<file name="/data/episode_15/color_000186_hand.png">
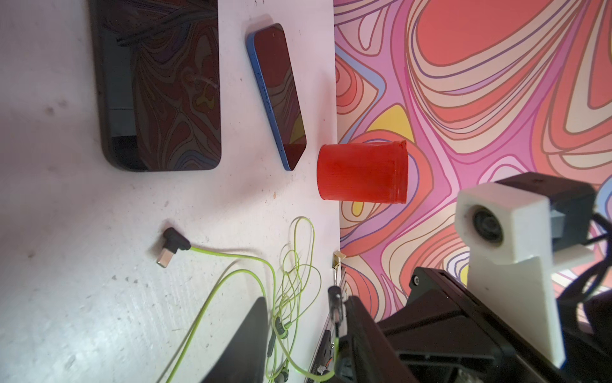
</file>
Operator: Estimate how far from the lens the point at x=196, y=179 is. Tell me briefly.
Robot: 6.1 inches, roughly.
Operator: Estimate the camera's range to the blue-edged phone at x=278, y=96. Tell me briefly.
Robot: Roughly 9.6 inches.
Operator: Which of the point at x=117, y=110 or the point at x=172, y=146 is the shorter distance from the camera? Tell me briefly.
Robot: The point at x=117, y=110 is closer.
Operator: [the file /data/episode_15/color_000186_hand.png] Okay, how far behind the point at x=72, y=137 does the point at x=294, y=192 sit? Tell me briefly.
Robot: Depth difference is 8.4 inches.
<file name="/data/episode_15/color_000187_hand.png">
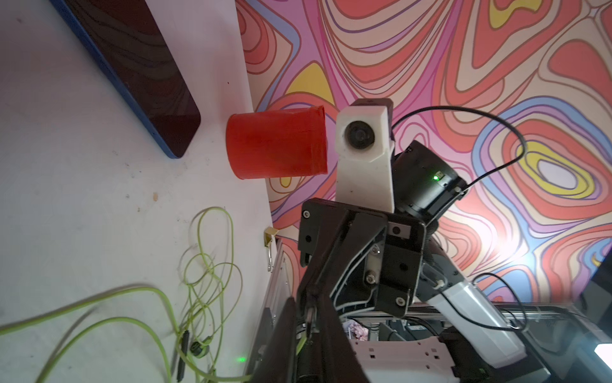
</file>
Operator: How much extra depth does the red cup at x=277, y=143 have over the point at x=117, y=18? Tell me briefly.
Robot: The red cup at x=277, y=143 sits 6.6 inches further back.
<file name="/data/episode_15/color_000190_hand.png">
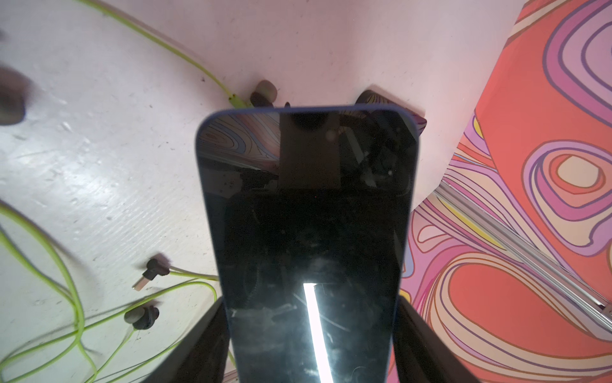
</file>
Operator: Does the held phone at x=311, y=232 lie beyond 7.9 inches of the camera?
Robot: No
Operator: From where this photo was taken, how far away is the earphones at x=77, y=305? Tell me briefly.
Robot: 4.8 inches from the camera.
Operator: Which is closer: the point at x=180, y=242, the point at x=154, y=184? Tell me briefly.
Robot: The point at x=154, y=184 is the nearer one.
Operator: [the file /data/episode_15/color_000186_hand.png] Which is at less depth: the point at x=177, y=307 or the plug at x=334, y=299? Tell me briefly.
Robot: The plug at x=334, y=299 is in front.
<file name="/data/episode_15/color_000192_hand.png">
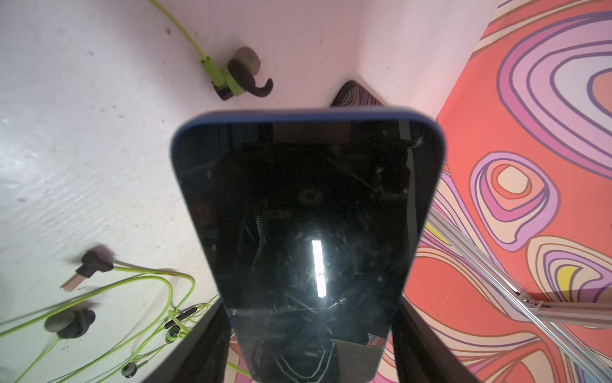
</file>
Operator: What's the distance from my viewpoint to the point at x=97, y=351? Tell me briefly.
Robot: 7.7 inches.
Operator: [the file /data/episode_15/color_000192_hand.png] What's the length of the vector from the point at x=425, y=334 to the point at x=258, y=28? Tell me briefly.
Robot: That's roughly 5.3 inches.
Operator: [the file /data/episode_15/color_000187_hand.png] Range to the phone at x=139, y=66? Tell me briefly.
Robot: The phone at x=139, y=66 sits about 6.8 inches away.
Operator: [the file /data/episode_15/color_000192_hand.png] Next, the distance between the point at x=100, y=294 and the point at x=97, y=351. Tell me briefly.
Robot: Approximately 3.7 inches.
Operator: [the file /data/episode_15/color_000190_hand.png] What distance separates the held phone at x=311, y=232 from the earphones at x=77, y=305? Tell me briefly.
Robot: About 5.8 inches, straight-line.
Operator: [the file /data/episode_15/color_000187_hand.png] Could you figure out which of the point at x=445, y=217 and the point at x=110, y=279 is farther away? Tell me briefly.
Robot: I'd go with the point at x=445, y=217.
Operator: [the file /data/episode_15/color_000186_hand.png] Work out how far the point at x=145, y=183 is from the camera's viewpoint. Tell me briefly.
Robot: I'd say 4.8 inches.
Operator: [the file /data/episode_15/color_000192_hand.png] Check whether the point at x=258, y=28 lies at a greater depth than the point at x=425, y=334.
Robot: Yes
